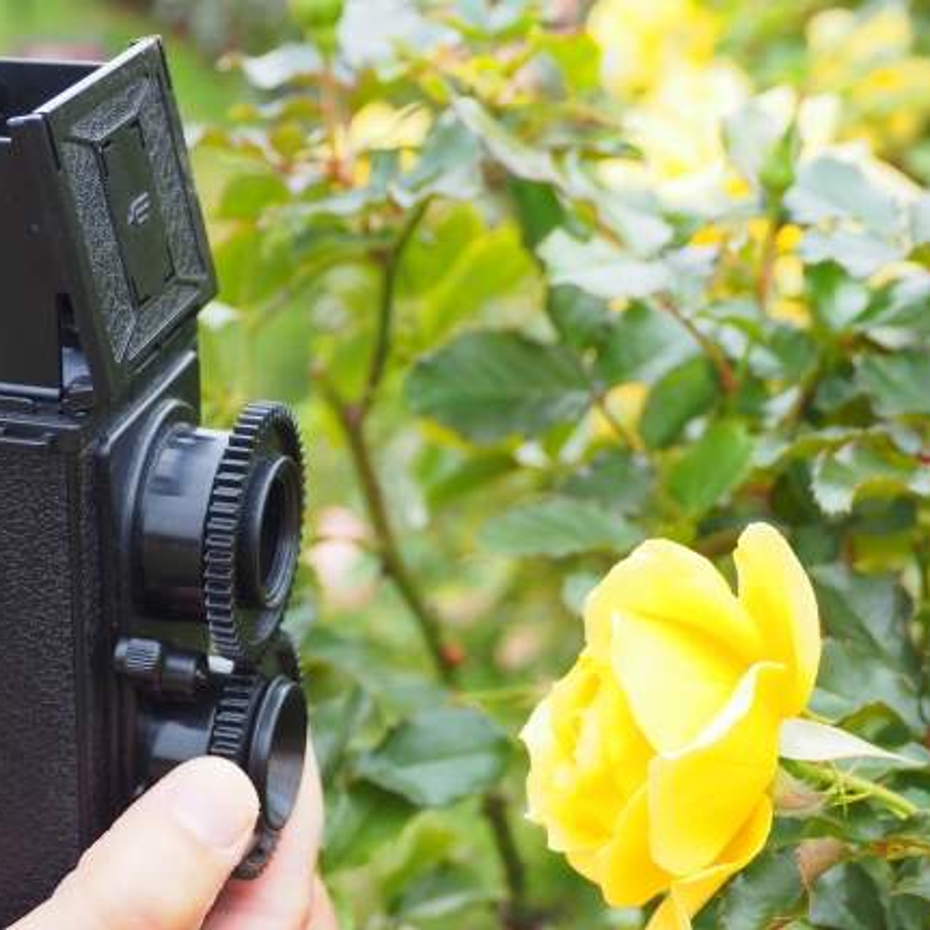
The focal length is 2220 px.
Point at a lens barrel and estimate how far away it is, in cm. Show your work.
Pixel: (223, 527)
Edges: (212, 646), (251, 404)
Apparent span = √((251 - 212)² + (646 - 404)²) = 245 px
Physical span ≈ 4.1 cm
Depth = focal length · physical span / apparent span = 2220 · 4.1 / 245 = 37.2 cm
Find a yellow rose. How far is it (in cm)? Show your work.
Pixel: (674, 728)
Edges: (618, 905), (751, 525)
Apparent span = √((751 - 618)² + (905 - 525)²) = 403 px
Physical span ≈ 6.0 cm
Depth = focal length · physical span / apparent span = 2220 · 6.0 / 403 = 33.1 cm
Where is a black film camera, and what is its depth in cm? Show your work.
Pixel: (22, 499)
Edges: (3, 926), (35, 65)
Apparent span = √((35 - 3)² + (926 - 65)²) = 862 px
Physical span ≈ 14.1 cm
Depth = focal length · physical span / apparent span = 2220 · 14.1 / 862 = 36.3 cm
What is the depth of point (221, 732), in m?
0.384
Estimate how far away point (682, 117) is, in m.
0.502
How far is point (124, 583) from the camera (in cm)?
36.7
